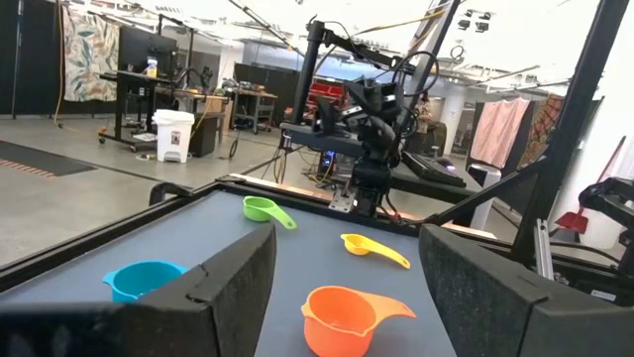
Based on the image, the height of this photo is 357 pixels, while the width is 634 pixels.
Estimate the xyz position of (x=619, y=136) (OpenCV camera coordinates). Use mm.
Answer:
(2973, -452, 3152)

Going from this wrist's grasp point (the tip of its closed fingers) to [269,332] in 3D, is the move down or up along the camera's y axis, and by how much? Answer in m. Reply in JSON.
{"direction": "down", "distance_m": 0.146}

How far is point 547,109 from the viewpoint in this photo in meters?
3.170

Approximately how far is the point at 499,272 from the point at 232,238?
52.0cm

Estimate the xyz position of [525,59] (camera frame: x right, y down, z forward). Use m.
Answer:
(2.445, -1.461, 3.780)

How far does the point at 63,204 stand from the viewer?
2.504 metres

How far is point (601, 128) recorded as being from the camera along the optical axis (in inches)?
131.24

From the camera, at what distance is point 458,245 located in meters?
0.086

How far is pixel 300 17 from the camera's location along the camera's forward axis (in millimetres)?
4222

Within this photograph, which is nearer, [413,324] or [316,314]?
[316,314]

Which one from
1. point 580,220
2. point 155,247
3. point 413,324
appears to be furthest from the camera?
point 580,220

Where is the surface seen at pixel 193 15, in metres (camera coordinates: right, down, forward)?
(-1.856, -2.449, 4.687)

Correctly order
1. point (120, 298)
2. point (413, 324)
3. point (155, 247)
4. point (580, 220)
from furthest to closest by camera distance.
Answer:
point (580, 220), point (155, 247), point (413, 324), point (120, 298)

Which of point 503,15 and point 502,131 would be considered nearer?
point 502,131

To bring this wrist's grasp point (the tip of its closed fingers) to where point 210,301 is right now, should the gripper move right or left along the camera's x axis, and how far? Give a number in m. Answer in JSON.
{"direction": "left", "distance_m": 0.030}

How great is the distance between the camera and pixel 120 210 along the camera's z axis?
2568 millimetres

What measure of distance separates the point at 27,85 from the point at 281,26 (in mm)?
3437

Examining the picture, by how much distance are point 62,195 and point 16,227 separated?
617 mm

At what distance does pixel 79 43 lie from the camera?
14.315 feet

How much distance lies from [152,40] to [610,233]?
18.576 feet

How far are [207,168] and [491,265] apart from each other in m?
4.469

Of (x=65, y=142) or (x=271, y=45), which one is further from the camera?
(x=271, y=45)

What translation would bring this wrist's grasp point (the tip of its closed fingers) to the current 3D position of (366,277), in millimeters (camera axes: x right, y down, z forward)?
(63, 132, 399)

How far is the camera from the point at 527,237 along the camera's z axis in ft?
2.236

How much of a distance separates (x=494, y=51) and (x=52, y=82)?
5.792 meters

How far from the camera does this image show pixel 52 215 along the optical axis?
229.8 centimetres

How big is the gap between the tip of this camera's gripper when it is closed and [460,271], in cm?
3.9
